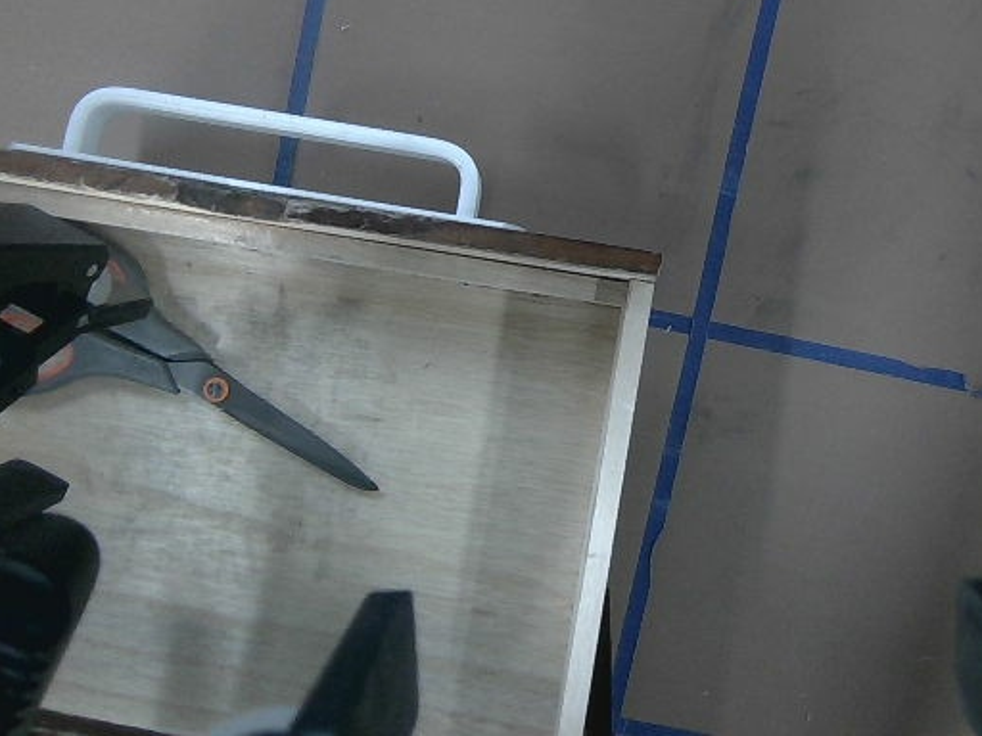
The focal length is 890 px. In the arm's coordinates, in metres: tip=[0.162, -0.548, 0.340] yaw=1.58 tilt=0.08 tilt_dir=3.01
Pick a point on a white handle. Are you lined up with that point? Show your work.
White handle: pixel (100, 104)
Going straight down, the gripper lands at: (634, 369)
Offset right in the image ≈ -0.213 m
Offset up in the image ≈ 0.127 m
Image right, in the arm's axes = (cos(yaw), sin(yaw)) = (cos(1.58), sin(1.58)) = (-0.009, 1.000)
Image up, in the arm's axes = (-sin(yaw), cos(yaw)) = (-1.000, -0.009)
Move = offset right × image right + offset up × image up = -0.213 × (-0.009, 1.000) + 0.127 × (-1.000, -0.009) = (-0.125, -0.214) m
Goal = tip + move = (0.162, -0.548) + (-0.125, -0.214) = (0.037, -0.762) m
Length of the move = √((-0.125)² + (-0.214)²) = 0.248 m
Lined up (within 0.02 m)? 0.248 ≥ 0.02, so no
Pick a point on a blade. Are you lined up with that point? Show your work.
Blade: pixel (202, 380)
Going straight down, the gripper lands at: (634, 369)
Offset right in the image ≈ -0.187 m
Offset up in the image ≈ 0.014 m
Image right, in the arm's axes = (cos(yaw), sin(yaw)) = (cos(1.58), sin(1.58)) = (-0.009, 1.000)
Image up, in the arm's axes = (-sin(yaw), cos(yaw)) = (-1.000, -0.009)
Move = offset right × image right + offset up × image up = -0.187 × (-0.009, 1.000) + 0.014 × (-1.000, -0.009) = (-0.012, -0.187) m
Goal = tip + move = (0.162, -0.548) + (-0.012, -0.187) = (0.150, -0.735) m
Length of the move = √((-0.012)² + (-0.187)²) = 0.187 m
Lined up (within 0.02 m)? 0.187 ≥ 0.02, so no
